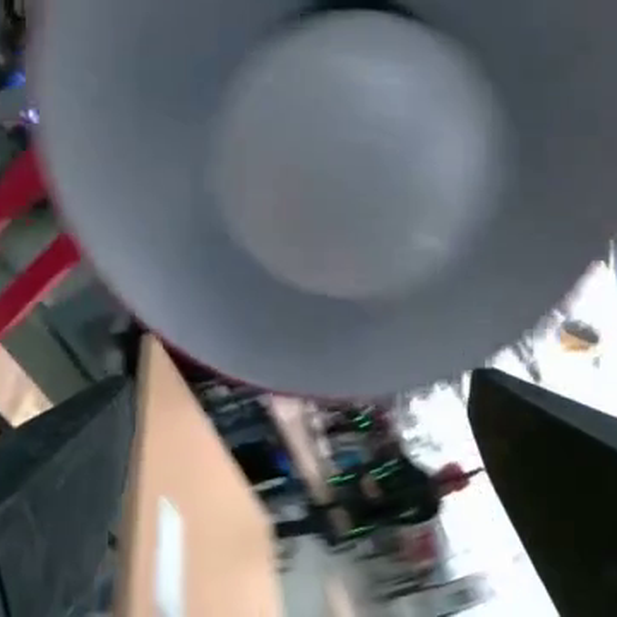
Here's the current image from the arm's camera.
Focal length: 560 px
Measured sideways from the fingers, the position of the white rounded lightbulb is 1.7 centimeters to the right.
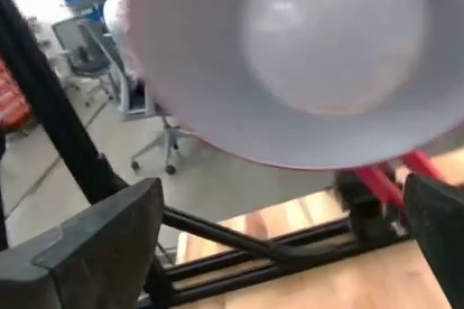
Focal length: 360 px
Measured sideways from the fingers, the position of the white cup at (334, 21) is 2.2 centimeters to the right.
